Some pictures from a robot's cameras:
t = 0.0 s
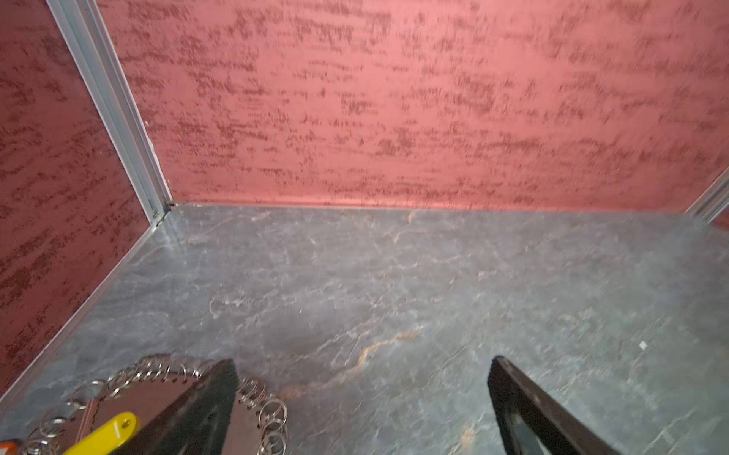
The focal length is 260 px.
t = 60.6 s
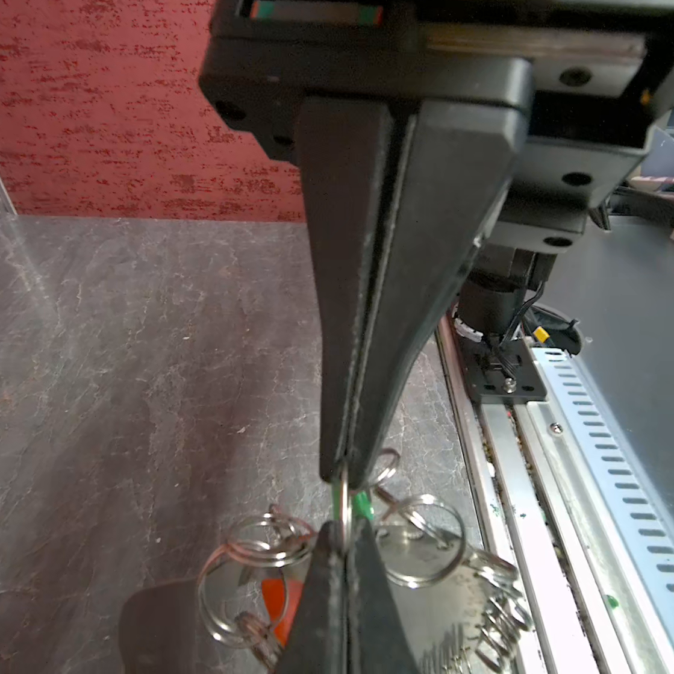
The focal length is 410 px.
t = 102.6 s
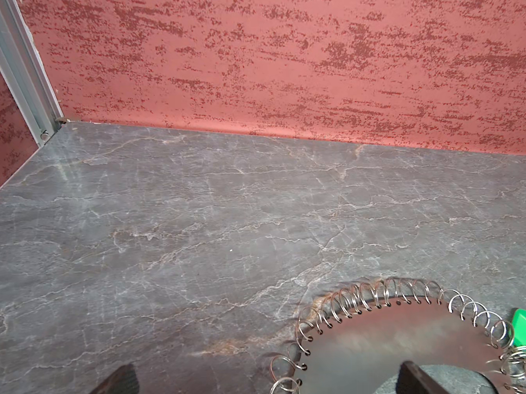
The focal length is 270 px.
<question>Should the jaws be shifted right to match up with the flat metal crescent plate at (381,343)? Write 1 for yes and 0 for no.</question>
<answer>1</answer>
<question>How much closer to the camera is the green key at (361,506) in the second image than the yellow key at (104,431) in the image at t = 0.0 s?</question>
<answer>11.1 centimeters</answer>
